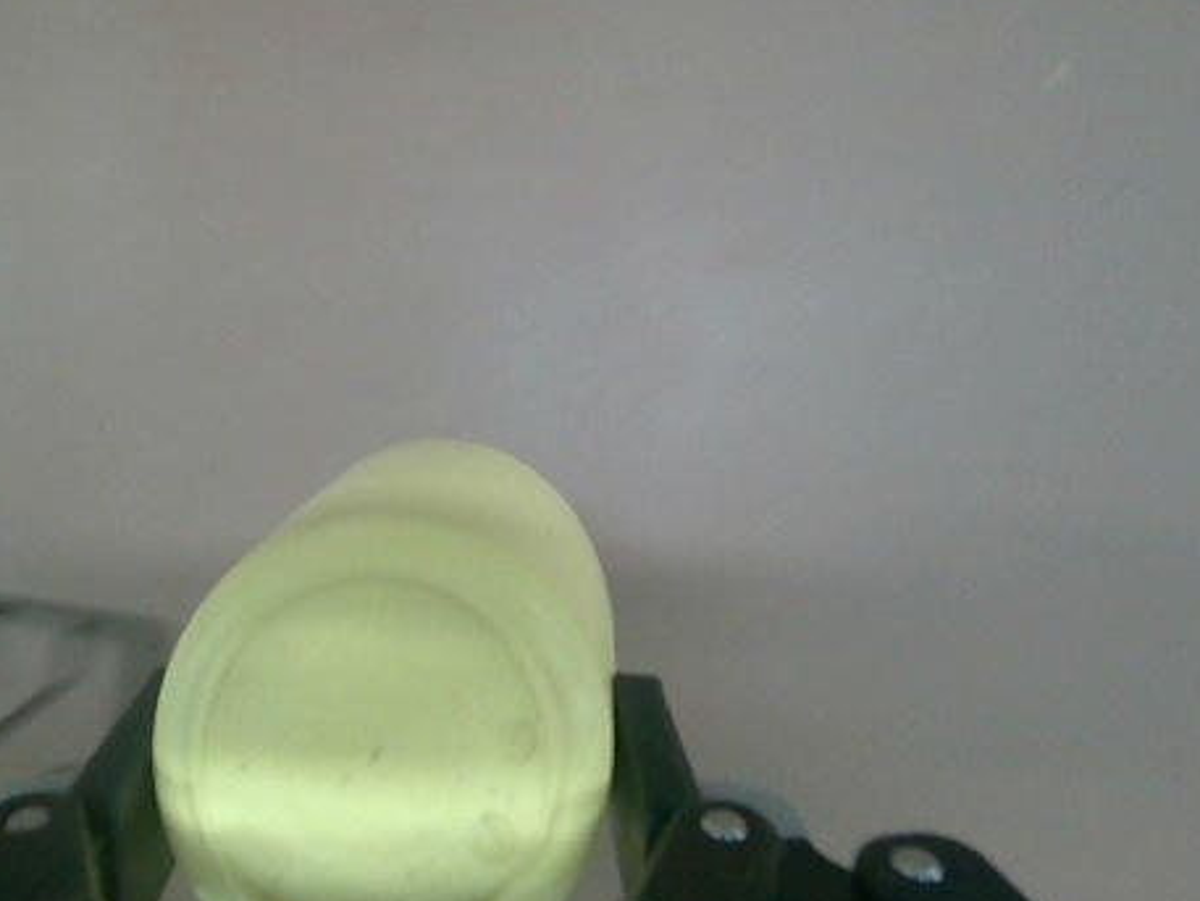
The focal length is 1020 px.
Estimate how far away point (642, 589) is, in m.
0.35
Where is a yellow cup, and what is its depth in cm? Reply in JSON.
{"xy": [382, 739], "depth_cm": 12.1}
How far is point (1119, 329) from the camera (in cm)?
34.4
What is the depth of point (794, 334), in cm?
35.5
